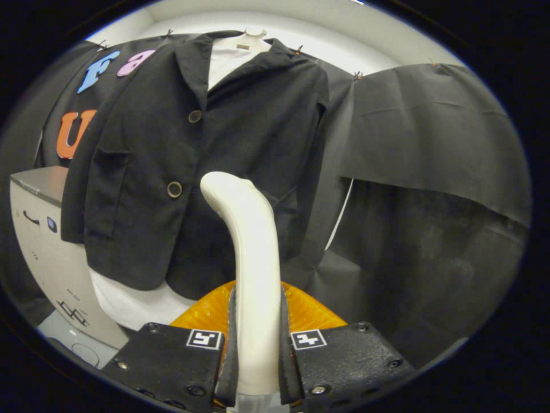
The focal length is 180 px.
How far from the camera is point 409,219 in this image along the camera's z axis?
0.510 meters

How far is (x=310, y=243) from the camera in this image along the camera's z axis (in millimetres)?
912

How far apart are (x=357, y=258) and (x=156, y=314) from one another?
76.9 cm

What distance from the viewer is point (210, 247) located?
251mm

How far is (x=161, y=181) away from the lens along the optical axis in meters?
0.220

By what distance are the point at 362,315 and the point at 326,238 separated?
19.49 inches

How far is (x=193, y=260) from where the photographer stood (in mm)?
244

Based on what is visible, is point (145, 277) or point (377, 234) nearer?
point (145, 277)

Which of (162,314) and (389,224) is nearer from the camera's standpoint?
(162,314)

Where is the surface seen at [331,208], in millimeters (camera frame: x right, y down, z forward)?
(279, 11, 883)

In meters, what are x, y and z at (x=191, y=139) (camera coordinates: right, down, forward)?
(-0.117, -0.111, 0.227)

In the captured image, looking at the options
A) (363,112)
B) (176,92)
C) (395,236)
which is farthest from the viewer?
(363,112)

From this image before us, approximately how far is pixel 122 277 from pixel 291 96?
0.457 metres

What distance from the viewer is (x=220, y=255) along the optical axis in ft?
0.838

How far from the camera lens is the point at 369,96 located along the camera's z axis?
0.643 metres

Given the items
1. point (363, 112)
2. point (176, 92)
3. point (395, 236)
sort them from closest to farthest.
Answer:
point (176, 92), point (395, 236), point (363, 112)

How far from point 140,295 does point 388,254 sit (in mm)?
749

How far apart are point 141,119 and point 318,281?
1010mm

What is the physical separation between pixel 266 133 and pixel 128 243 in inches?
11.35

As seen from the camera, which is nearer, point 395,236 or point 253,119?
point 253,119

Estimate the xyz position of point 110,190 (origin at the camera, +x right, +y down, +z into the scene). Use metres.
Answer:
(-0.242, -0.028, 0.189)

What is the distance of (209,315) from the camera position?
7.9 cm

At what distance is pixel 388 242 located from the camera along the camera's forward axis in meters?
0.588
